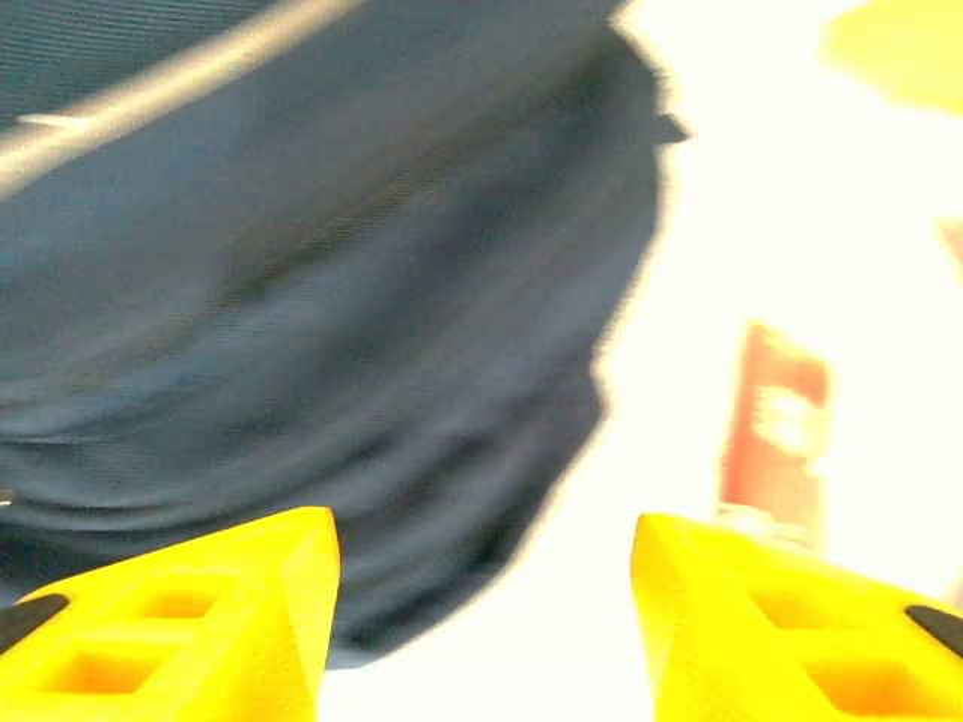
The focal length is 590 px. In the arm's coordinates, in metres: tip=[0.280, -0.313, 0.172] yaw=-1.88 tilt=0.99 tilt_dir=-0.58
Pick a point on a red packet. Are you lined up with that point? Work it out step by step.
Red packet: at (771, 492)
Spot straight below the gripper: (331, 585)
Gap right in the image ≈ 0.234 m
Gap up in the image ≈ 0.057 m
Image right, in the arm's axes = (cos(yaw), sin(yaw)) = (cos(-1.88), sin(-1.88)) = (-0.304, -0.953)
Image up, in the arm's axes = (-sin(yaw), cos(yaw)) = (0.953, -0.304)
Move = gap right × image right + gap up × image up = 0.234 × (-0.304, -0.953) + 0.057 × (0.953, -0.304) = (-0.017, -0.240) m
New position = tip + move = (0.280, -0.313) + (-0.017, -0.240) = (0.263, -0.553) m
Length of the move = √((-0.017)² + (-0.240)²) = 0.241 m
Lined up (within 0.02 m)? 0.241 ≥ 0.02, so no
